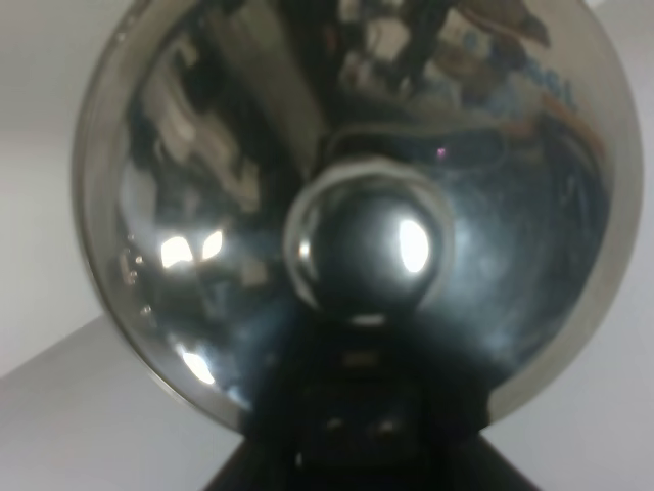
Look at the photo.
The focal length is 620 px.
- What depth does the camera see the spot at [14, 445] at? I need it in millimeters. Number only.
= 407
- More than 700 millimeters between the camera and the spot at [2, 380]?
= no
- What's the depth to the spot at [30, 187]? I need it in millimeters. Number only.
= 274
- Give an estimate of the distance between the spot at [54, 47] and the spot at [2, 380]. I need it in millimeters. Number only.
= 280
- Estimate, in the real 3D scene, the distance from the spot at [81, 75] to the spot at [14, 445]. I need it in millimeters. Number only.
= 285
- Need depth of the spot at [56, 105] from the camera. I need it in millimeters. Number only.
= 237
